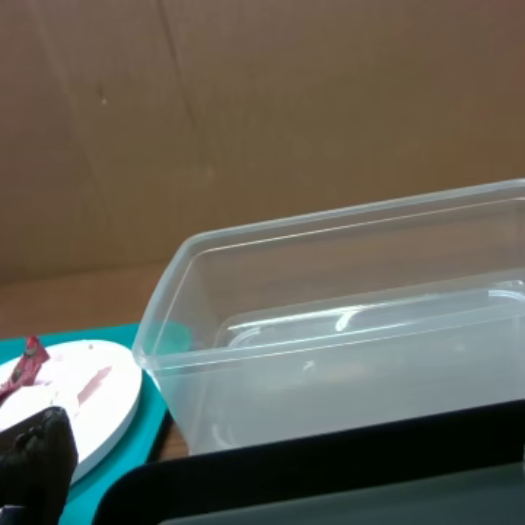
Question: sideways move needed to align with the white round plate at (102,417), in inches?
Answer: Left: 6.0 in

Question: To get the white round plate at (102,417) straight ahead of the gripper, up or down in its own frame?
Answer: Down

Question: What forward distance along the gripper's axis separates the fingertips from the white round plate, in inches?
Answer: 8.2 in

